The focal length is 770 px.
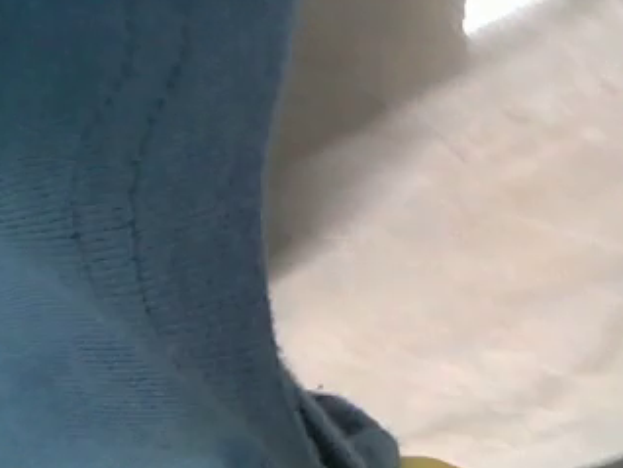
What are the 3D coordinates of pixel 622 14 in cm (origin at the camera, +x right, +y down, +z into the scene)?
(4.4, -3.1, 10.5)

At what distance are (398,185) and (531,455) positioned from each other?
0.086m

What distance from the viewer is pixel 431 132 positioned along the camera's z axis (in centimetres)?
12.0

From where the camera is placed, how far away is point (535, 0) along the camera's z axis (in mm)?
105

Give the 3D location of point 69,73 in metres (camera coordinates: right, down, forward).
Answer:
(-0.033, -0.022, 0.107)

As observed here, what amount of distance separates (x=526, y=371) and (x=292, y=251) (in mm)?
57

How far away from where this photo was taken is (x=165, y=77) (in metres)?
0.108

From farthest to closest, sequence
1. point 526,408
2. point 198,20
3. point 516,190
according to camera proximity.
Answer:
1. point 526,408
2. point 516,190
3. point 198,20

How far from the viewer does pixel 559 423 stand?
0.169 m

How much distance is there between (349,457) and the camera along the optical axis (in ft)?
0.267

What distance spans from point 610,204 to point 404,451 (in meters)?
0.079

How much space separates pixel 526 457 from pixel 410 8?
11.6 centimetres

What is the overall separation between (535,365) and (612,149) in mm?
54

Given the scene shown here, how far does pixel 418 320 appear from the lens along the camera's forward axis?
0.148 metres

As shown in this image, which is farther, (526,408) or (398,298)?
(526,408)

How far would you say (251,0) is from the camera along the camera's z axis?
0.104 m

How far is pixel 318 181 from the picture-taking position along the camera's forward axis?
0.127 meters

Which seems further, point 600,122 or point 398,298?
point 398,298

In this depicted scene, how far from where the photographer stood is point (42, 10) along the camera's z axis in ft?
0.345

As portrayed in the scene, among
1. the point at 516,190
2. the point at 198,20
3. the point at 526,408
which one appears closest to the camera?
the point at 198,20

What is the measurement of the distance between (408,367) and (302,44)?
75 mm

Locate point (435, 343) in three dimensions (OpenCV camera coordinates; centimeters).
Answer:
(2.5, 2.2, 15.2)

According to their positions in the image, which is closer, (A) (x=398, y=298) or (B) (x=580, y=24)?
(B) (x=580, y=24)
